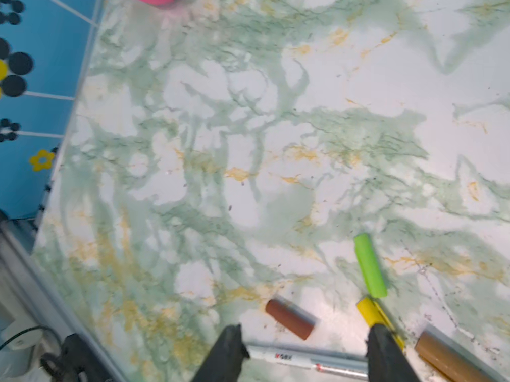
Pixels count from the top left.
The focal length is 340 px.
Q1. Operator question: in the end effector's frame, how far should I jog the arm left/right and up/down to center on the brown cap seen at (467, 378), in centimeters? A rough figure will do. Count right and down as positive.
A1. (+10, +12)

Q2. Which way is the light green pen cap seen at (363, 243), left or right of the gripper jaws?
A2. right

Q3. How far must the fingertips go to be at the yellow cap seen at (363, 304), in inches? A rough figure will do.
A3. 6

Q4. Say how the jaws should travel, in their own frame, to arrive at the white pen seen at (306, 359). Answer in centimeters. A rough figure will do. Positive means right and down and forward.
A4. (+1, +16, +10)

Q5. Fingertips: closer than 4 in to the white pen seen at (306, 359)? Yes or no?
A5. No.

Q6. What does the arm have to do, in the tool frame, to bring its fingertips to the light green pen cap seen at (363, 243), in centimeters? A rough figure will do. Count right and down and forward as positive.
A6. (+5, +8, +13)

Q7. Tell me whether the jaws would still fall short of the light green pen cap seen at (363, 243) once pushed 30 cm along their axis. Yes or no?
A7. No.

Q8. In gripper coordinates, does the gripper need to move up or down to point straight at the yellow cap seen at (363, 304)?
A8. down

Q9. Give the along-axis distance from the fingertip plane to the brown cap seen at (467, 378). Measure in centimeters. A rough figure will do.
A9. 6

